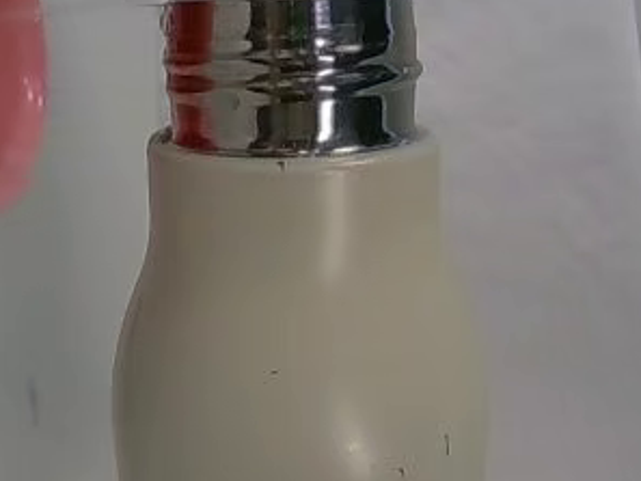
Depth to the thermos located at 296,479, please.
Approximately 12.6 centimeters.
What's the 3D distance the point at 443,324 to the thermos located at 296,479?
Roughly 3.3 centimeters in a straight line.
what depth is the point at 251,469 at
I'd estimate 12.6 centimeters.
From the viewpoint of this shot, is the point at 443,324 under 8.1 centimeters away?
No.
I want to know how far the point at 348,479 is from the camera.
Roughly 12.7 centimeters.
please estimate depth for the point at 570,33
I'd say 57.1 centimeters.
